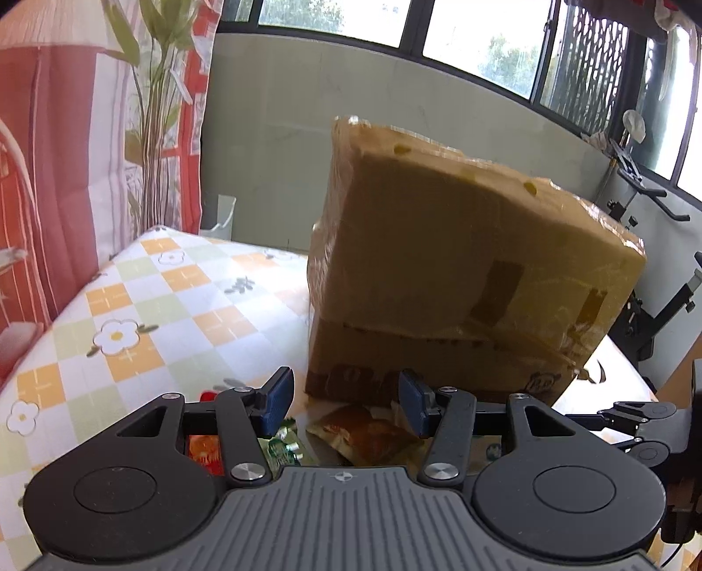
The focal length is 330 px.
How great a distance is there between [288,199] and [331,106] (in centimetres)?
45.5

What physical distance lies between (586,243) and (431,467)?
22.5 centimetres

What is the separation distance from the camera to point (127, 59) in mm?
298

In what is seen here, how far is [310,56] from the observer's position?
1069 millimetres

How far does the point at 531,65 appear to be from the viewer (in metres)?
1.218

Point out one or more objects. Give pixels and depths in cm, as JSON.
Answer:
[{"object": "checkered tablecloth", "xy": [131, 307], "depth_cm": 32.7}, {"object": "taped cardboard box", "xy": [461, 272], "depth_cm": 21.2}]

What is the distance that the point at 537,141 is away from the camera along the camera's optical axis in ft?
4.386

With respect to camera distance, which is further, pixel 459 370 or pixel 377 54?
pixel 377 54

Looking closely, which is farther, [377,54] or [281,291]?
[377,54]

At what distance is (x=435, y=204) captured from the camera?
187 millimetres

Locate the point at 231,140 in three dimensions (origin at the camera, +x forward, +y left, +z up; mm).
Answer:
(1224, 480, 670)

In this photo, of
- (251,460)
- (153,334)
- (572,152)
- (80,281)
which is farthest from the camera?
(572,152)

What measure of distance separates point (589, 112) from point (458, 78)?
105.6 cm

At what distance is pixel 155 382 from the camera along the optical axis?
0.257 metres

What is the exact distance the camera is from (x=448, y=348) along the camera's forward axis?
0.254 meters

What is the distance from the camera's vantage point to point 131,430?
0.070 metres

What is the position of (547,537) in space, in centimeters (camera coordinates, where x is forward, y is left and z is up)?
(3.7, -3.5, -4.1)

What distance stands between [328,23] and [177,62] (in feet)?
3.531
